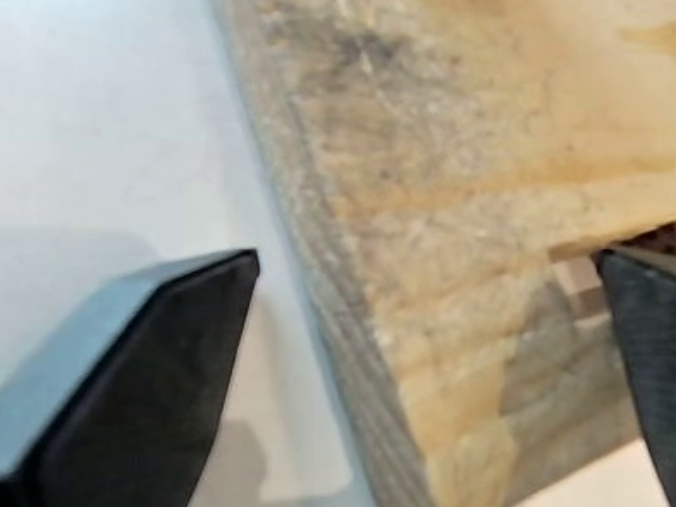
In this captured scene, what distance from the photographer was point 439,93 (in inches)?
4.21

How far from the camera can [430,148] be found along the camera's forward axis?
10.0 centimetres

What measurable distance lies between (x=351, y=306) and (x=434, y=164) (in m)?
0.032

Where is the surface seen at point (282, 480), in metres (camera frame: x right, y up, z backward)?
(-0.009, -0.041, -0.096)

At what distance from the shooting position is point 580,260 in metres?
0.095

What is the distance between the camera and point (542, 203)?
0.099 meters

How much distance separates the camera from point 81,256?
0.107m

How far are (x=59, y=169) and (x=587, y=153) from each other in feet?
0.360

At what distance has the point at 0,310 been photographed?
100 millimetres

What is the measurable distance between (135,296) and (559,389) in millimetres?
68

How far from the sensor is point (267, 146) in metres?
0.119

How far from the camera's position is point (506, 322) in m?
0.087

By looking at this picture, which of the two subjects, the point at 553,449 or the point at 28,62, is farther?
the point at 28,62

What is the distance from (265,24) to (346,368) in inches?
2.76

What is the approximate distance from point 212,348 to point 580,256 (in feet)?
0.224

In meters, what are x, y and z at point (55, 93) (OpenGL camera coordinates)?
(-0.059, 0.034, -0.121)

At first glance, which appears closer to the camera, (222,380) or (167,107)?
(222,380)

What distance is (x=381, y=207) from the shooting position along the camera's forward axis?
9.3 centimetres

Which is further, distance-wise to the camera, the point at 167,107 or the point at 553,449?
the point at 167,107

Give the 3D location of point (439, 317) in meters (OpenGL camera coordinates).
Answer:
(0.017, -0.011, -0.085)

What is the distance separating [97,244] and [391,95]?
0.064 metres
